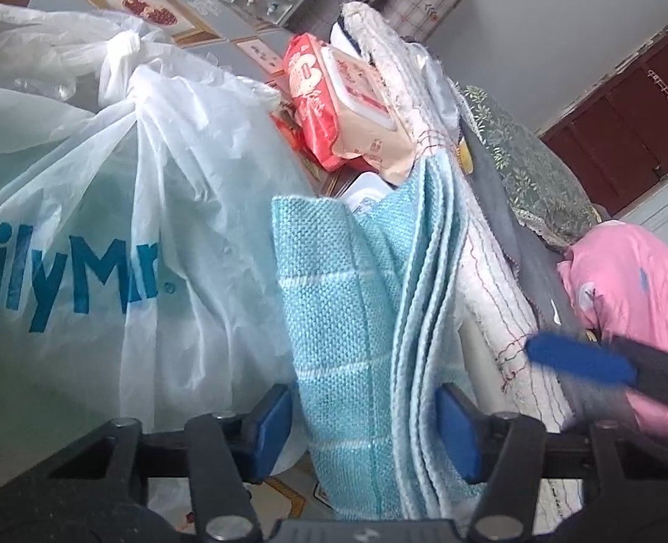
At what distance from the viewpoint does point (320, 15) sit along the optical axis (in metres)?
1.596

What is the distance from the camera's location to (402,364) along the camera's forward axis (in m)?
0.134

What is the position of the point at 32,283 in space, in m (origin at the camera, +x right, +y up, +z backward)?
(-0.078, -0.003, -0.101)

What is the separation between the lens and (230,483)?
0.072 metres

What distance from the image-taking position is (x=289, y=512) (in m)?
0.197

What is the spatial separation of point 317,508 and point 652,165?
2787mm

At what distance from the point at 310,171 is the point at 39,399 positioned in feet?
1.029

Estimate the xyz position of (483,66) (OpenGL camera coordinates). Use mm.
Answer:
(762, 1080, -2144)

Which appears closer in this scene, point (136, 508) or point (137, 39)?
point (136, 508)

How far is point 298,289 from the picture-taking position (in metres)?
0.137

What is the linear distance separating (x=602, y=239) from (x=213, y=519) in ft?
2.449

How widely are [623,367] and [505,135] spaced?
59.5 cm

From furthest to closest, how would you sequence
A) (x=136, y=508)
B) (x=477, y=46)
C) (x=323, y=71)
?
1. (x=477, y=46)
2. (x=323, y=71)
3. (x=136, y=508)

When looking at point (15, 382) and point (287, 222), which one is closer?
point (15, 382)

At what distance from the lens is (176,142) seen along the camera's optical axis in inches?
5.19

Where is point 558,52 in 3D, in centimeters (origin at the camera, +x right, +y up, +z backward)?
(123.1, 124.3, -213.7)

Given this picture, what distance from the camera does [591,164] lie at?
7.980ft

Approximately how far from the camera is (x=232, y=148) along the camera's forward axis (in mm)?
145

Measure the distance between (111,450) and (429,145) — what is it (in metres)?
0.425

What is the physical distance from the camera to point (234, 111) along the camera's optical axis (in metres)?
0.152

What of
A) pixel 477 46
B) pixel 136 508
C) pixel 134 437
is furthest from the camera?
pixel 477 46

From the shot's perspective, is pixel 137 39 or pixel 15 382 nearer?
pixel 15 382
